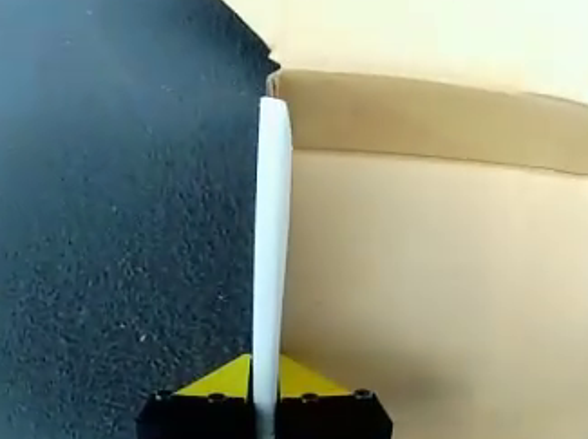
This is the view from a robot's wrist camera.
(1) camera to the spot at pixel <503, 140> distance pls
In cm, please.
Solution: Estimated at 9.7 cm.
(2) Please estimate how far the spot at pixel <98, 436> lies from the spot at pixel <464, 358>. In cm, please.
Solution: That's roughly 12.3 cm.
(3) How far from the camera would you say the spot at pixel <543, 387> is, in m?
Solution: It's about 0.099 m away.
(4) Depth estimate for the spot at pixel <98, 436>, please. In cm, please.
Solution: Close to 10.4 cm.
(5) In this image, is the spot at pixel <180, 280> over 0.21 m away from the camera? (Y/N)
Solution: N
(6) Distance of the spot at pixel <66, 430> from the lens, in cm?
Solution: Roughly 10.4 cm from the viewpoint.
